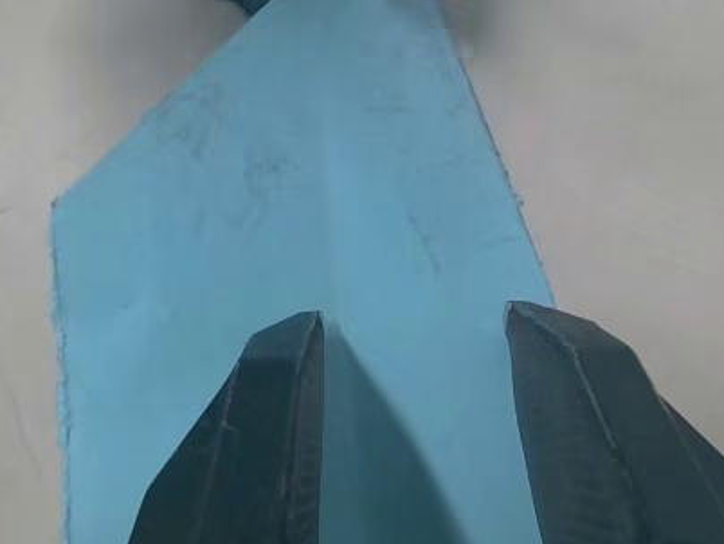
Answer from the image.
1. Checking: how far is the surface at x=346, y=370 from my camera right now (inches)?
I'd estimate 4.1 inches.
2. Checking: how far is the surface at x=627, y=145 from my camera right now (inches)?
I'd estimate 4.6 inches.
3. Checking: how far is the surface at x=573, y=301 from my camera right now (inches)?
I'd estimate 4.2 inches.
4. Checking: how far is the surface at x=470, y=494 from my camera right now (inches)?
I'd estimate 3.6 inches.
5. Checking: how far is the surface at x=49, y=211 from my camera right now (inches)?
I'd estimate 5.6 inches.
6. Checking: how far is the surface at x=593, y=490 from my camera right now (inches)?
I'd estimate 2.7 inches.
